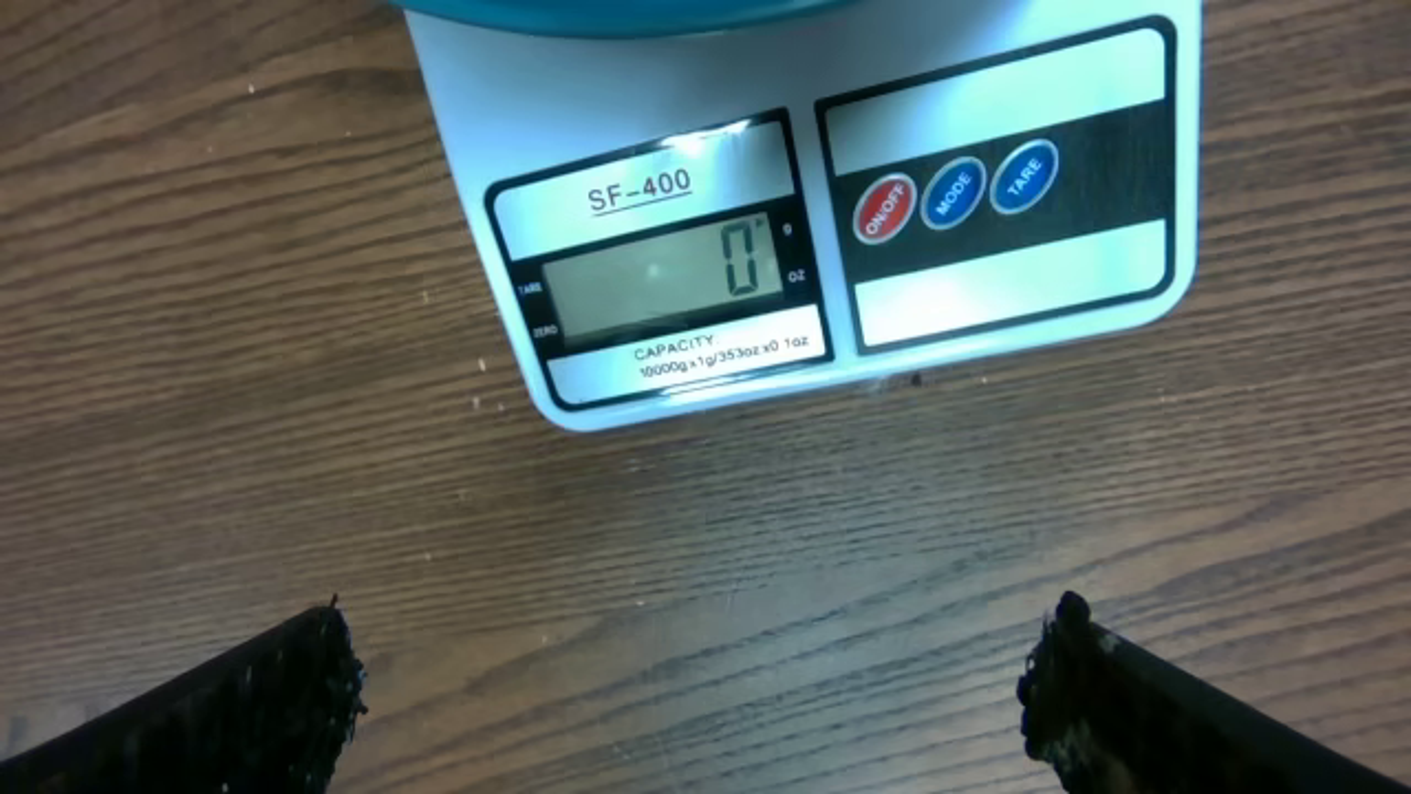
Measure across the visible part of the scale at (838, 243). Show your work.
Real size ≈ 15.6 cm
Edges: (466, 216), (1198, 216)
Apparent size = 1198 - 466 = 732 px
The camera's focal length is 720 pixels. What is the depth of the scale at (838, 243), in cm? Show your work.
Distance = focal length · real size / apparent size = 720 · 15.6 / 732 = 15.3 cm
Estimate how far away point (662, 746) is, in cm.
22.0
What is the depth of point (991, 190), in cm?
14.9
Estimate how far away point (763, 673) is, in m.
0.209
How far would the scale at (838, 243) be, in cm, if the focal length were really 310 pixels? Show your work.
Distance = focal length · real size / apparent size = 310 · 15.6 / 732 = 6.6 cm
